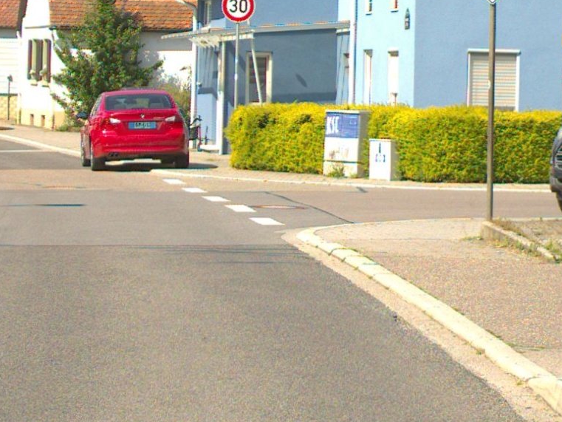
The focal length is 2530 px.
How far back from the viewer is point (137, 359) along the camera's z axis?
1382cm

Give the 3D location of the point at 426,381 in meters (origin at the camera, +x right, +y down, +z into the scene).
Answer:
(0.73, 0.85, 12.77)

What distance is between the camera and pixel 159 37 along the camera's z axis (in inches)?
3021

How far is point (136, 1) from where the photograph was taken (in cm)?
7558

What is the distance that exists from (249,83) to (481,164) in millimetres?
15507

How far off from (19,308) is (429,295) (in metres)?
2.88

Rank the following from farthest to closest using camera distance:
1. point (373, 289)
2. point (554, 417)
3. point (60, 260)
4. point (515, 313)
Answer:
point (60, 260) → point (373, 289) → point (515, 313) → point (554, 417)

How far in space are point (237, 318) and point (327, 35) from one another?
39.5m

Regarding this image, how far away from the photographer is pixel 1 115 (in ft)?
249

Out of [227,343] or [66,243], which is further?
[66,243]

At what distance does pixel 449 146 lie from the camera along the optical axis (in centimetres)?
4064

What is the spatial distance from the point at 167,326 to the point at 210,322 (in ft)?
1.09

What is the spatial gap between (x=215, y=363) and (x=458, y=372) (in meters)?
1.33

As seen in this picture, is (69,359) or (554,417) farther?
(69,359)

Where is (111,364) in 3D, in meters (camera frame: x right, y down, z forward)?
(-0.91, 0.81, 13.58)

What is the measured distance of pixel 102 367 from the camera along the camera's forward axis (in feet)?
44.5

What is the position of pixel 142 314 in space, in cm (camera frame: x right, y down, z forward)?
(-90, 67, 1652)

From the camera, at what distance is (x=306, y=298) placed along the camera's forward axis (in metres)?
17.9

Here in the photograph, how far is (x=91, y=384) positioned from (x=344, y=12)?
4330 cm

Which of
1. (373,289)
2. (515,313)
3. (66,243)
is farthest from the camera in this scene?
(66,243)

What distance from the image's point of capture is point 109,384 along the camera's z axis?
1268 centimetres

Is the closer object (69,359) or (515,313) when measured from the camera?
(69,359)

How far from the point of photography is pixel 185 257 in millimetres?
22029
